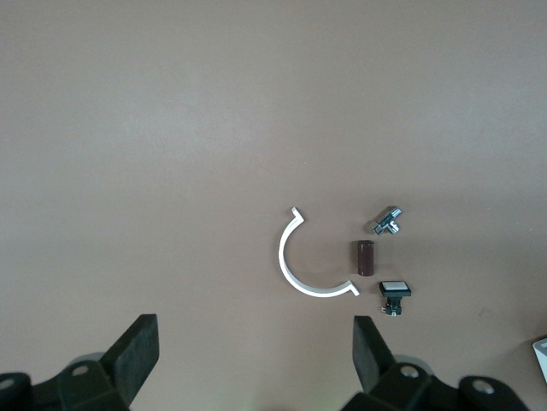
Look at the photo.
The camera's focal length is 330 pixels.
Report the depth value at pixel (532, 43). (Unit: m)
Approximately 0.552 m
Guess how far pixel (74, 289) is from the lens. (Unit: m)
Approximately 0.661 m
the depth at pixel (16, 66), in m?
Approximately 0.597 m
